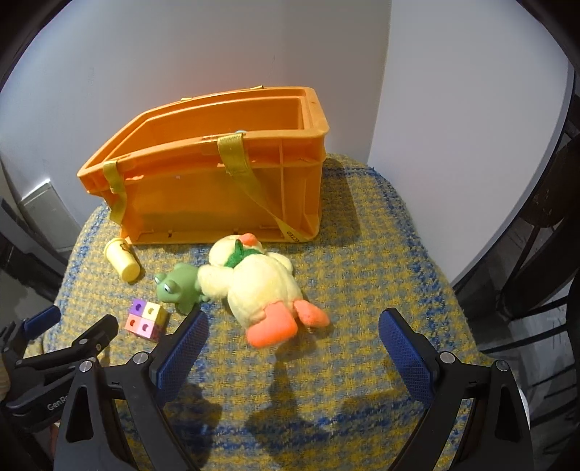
Operator: Is it more than 39 centimeters from the camera to the orange plastic crate seen at (218, 192)?
Robot: no
Operator: Say the depth of the yellow plush duck seen at (254, 286). In cm, please. A rough figure will do.
Robot: about 18 centimeters
Operator: Tell me the distance between the camera and the yellow-and-blue woven tabletop seen at (363, 275). In cm, please. A rough figure will do.
Robot: about 24 centimeters
Operator: distance camera the spot at (255, 248)
In cm, please. A rough figure will do.
Robot: about 22 centimeters
Operator: How far is it from the spot at (452, 232) over to the yellow-and-blue woven tabletop seen at (363, 275)? In cm, please. A rough figure will do.
Robot: about 13 centimeters
Operator: hey which is further back, the spot at (315, 145) or the spot at (452, 232)
Robot: the spot at (452, 232)
Operator: For the spot at (407, 347) and the spot at (280, 271), whose distance to the camera is larger?
Robot: the spot at (280, 271)
